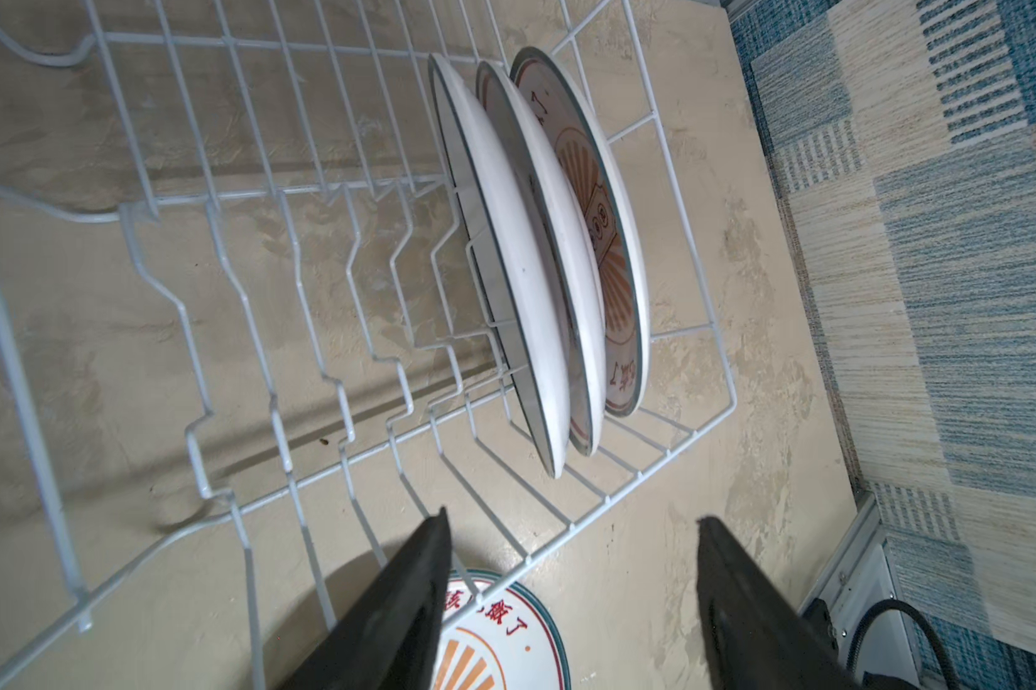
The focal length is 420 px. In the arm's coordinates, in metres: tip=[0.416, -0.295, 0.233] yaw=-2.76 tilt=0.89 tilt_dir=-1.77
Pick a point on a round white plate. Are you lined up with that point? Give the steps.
Round white plate: pixel (544, 183)
Spot straight below the gripper: (377, 459)
Gap right in the image ≈ 0.008 m
Gap up in the image ≈ 0.098 m
Image right, in the arm's axes = (cos(yaw), sin(yaw)) = (cos(-2.76), sin(-2.76)) = (-0.928, -0.372)
Image up, in the arm's axes = (-sin(yaw), cos(yaw)) = (0.372, -0.928)
Move = gap right × image right + gap up × image up = 0.008 × (-0.928, -0.372) + 0.098 × (0.372, -0.928) = (0.029, -0.094) m
Target = tip + move = (0.416, -0.295) + (0.029, -0.094) = (0.445, -0.389) m
Length of the move = √(0.029² + (-0.094)²) = 0.098 m
Lined up (within 0.02 m)? 0.098 ≥ 0.02, so no
